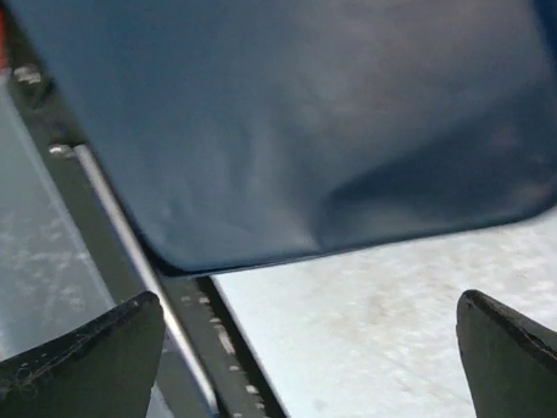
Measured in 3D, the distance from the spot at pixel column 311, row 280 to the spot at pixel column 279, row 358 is 6.4 centimetres.
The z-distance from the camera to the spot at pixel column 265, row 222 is 17.9 centimetres.
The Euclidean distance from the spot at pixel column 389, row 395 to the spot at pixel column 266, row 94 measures 16.0 centimetres.
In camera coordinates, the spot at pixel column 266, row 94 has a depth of 15.9 centimetres.
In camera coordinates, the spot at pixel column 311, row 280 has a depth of 25.8 centimetres.
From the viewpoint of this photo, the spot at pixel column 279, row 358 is 29.5 centimetres away.
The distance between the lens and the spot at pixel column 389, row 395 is 24.4 centimetres.
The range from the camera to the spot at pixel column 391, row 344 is 23.3 centimetres.
